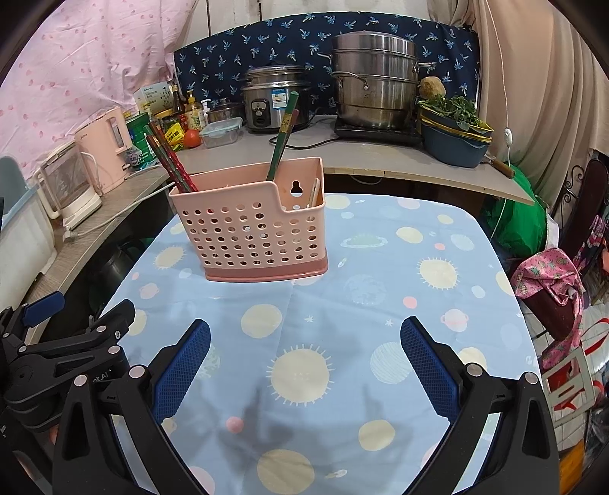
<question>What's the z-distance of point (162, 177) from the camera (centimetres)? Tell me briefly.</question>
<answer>Point (162, 177) lies at roughly 52.9 cm from the camera.</answer>
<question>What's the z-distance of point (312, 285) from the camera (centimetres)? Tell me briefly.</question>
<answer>Point (312, 285) lies at roughly 31.5 cm from the camera.</answer>
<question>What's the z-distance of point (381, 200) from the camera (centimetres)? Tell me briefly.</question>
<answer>Point (381, 200) lies at roughly 46.2 cm from the camera.</answer>
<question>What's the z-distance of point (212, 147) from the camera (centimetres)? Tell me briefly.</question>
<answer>Point (212, 147) lies at roughly 72.7 cm from the camera.</answer>
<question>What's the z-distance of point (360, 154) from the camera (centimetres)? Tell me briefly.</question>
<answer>Point (360, 154) lies at roughly 58.2 cm from the camera.</answer>
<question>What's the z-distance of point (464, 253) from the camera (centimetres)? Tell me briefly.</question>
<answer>Point (464, 253) lies at roughly 33.8 cm from the camera.</answer>
